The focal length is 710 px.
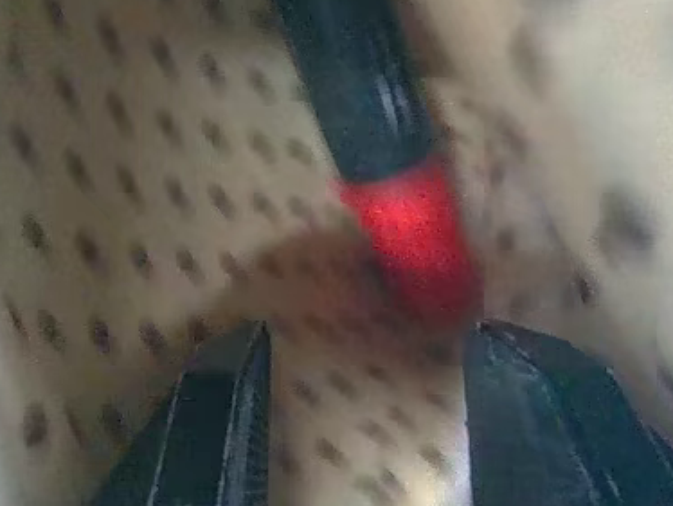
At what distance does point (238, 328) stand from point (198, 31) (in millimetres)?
46

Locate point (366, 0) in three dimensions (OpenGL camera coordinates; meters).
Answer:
(0.004, 0.032, -0.091)

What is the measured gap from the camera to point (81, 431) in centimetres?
7.1

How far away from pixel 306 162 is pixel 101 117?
0.100 feet

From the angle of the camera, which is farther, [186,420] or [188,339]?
[188,339]

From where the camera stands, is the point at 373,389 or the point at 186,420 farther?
the point at 373,389

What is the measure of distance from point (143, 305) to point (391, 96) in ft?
0.15

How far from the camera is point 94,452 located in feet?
0.23

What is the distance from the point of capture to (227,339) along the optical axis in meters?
0.09

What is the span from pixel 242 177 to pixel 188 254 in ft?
0.05

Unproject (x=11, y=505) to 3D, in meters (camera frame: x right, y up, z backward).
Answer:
(-0.028, -0.022, -0.059)

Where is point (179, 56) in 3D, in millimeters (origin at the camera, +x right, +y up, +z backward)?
(-24, 29, -107)

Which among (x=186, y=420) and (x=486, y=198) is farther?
(x=486, y=198)

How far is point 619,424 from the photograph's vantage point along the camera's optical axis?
0.07 meters

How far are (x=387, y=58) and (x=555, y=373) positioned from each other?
46mm

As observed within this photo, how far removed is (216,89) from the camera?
0.355 ft

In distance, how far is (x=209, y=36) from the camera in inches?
4.21

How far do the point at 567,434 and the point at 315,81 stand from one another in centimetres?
5.5

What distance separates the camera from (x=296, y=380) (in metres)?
0.10

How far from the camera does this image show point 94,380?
7.7cm

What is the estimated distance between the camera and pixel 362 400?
0.355 ft
